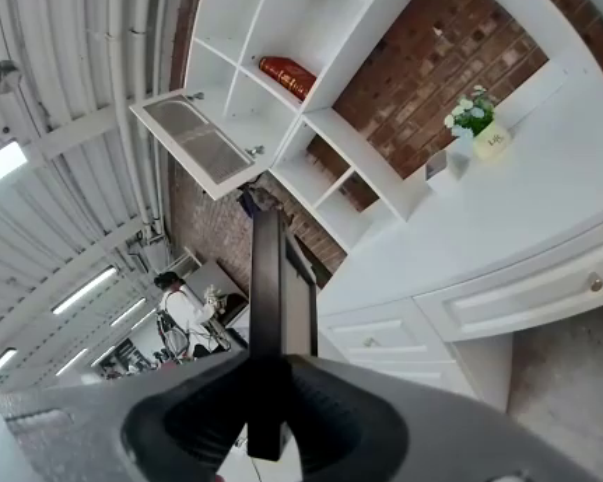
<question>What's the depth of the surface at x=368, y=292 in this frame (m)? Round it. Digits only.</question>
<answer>0.54</answer>
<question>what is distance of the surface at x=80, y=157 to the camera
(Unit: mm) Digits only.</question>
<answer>1340</answer>
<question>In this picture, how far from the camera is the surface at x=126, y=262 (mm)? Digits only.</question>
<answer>3180</answer>
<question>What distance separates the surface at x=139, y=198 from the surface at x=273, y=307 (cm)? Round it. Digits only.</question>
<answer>275</answer>
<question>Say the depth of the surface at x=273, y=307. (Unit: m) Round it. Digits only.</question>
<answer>0.10</answer>
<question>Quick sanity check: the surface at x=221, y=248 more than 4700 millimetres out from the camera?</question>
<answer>nope</answer>
